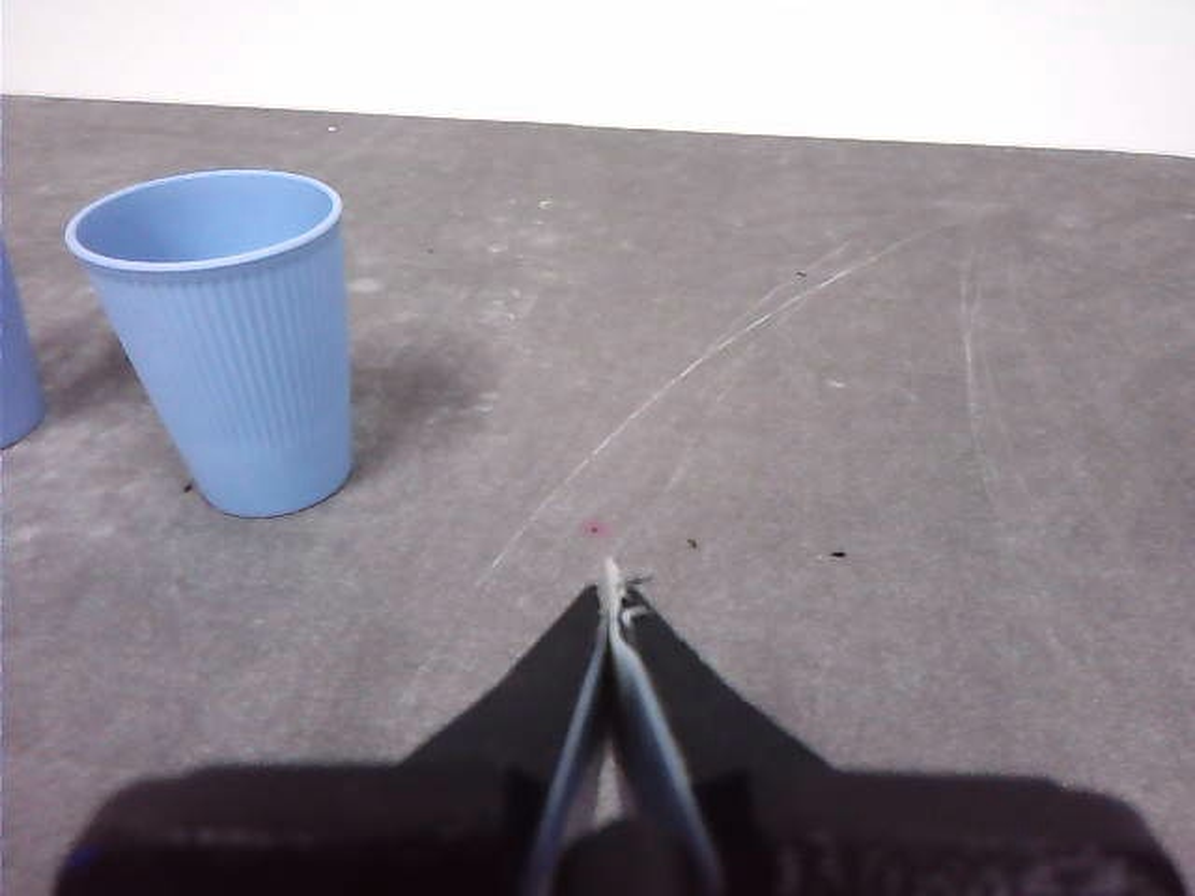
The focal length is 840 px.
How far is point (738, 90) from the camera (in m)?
0.685
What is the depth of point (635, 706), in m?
0.099
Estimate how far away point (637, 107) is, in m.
0.703
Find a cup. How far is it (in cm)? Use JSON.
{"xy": [226, 336], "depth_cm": 26.2}
